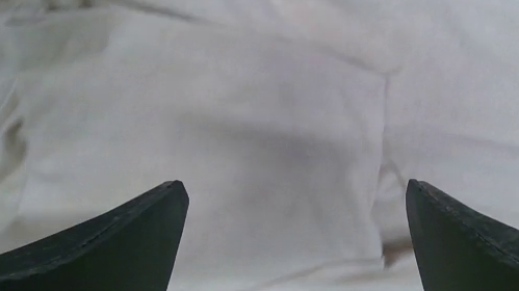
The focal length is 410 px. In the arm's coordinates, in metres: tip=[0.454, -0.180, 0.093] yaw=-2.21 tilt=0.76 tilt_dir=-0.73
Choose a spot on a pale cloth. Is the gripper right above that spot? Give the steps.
Pale cloth: pixel (288, 129)
Going straight down, the gripper lands at: (289, 156)
Gap right in the picture ≈ 0.000 m
Gap up in the picture ≈ 0.015 m
Picture right, in the arm's axes = (cos(yaw), sin(yaw)) = (cos(-2.21), sin(-2.21)) = (-0.597, -0.803)
Picture up, in the arm's axes = (-sin(yaw), cos(yaw)) = (0.803, -0.597)
Move = gap right * picture right + gap up * picture up = 0.000 * (-0.597, -0.803) + 0.015 * (0.803, -0.597) = (0.012, -0.009) m
Target = tip + move = (0.454, -0.180) + (0.012, -0.009) = (0.466, -0.189) m
Length of the move = sqrt(0.012^2 + (-0.009)^2) = 0.015 m
Lined up (within 0.02 m)? 0.015 < 0.02, so yes
